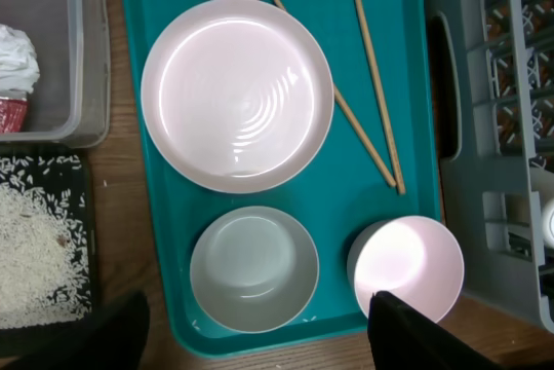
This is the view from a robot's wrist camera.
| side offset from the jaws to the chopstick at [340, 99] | right by 84 mm |
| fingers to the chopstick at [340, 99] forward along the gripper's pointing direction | 286 mm |
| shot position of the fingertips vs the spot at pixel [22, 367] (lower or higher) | higher |
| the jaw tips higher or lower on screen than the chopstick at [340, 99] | lower |
